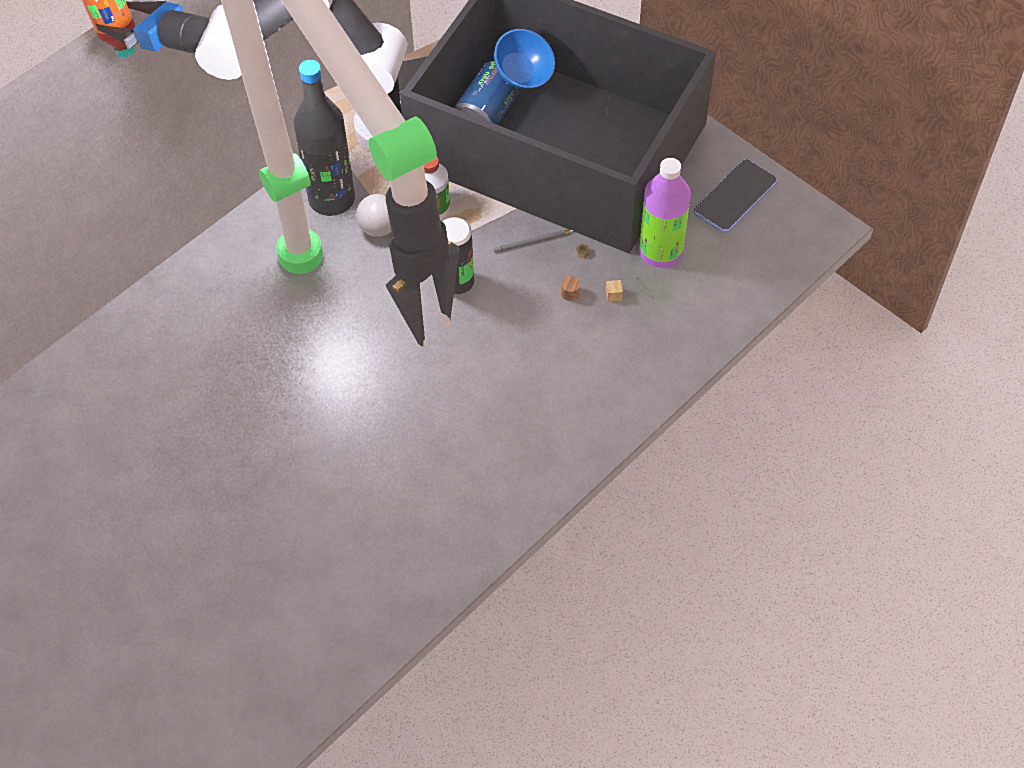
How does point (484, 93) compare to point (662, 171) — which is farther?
point (484, 93)

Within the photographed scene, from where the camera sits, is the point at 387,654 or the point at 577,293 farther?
the point at 577,293

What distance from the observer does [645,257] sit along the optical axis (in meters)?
2.497

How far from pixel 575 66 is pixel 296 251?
1.920 ft

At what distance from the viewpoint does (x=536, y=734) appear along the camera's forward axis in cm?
278.3

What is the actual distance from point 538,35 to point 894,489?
43.71 inches

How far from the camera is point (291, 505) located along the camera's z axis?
7.497 ft

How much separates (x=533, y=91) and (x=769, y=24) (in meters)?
0.536

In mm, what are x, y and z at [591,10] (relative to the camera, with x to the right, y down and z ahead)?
(127, -598, 2557)

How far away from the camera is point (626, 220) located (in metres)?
2.447

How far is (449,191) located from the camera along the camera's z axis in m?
2.582

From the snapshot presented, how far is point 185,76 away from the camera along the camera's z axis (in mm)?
2814

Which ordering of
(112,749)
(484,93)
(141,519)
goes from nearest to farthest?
(112,749) < (141,519) < (484,93)

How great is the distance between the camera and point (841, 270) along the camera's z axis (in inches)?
128.99

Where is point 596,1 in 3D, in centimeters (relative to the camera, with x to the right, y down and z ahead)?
(19.6, -88.8, 371.1)

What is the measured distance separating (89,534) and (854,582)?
1.403 m

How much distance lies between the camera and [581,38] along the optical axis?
261.4 cm
